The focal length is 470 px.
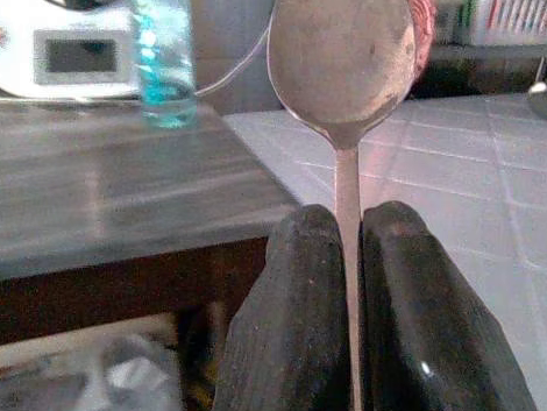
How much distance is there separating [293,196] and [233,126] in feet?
0.802

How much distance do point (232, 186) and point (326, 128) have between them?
31.7 cm

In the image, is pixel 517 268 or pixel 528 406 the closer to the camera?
pixel 528 406

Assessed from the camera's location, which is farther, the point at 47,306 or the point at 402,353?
the point at 47,306

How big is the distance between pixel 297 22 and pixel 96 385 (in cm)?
83.8

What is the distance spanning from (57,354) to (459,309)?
0.965 meters

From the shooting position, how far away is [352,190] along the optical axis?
0.116 metres

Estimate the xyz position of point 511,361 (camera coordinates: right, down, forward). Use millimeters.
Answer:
(32, 21, 61)

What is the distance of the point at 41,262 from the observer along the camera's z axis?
33.7 cm

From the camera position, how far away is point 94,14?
0.706 m

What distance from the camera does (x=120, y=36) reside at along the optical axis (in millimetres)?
702

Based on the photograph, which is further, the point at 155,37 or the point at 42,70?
the point at 42,70

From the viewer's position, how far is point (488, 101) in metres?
0.757

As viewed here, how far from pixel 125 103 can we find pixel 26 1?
0.643 ft

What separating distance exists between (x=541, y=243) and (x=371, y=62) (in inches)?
11.06

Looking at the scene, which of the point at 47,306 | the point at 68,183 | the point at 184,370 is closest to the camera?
the point at 47,306

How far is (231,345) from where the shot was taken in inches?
2.60

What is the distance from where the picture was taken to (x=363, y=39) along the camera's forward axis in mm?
121

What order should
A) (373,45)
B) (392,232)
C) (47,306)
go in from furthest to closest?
1. (47,306)
2. (373,45)
3. (392,232)

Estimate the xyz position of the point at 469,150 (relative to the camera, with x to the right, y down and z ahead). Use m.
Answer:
(0.229, -0.064, 0.528)

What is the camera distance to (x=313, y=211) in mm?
93

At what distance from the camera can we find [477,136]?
58.1 centimetres

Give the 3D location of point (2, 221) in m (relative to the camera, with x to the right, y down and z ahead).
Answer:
(-0.207, 0.012, 0.375)
